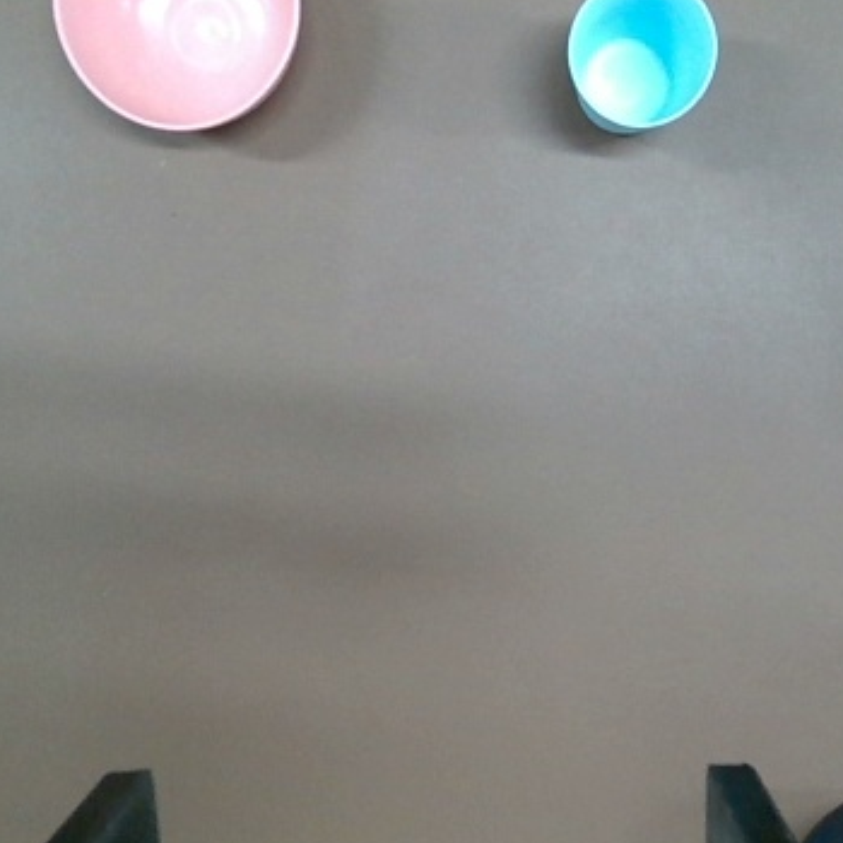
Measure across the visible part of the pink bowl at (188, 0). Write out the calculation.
True span ≈ 13.3 cm
Edges: (54, 0), (297, 0)
Span in the image = 297 − 54 = 243 px
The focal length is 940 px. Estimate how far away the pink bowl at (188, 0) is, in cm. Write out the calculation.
Depth = focal length × true span / span in the image = 940 × 13.3 / 243 = 51.4 cm
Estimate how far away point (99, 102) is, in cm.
56.9
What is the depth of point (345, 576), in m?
0.607
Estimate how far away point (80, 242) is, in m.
0.581
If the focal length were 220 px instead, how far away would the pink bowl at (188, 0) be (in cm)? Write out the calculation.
Depth = focal length × true span / span in the image = 220 × 13.3 / 243 = 12.0 cm
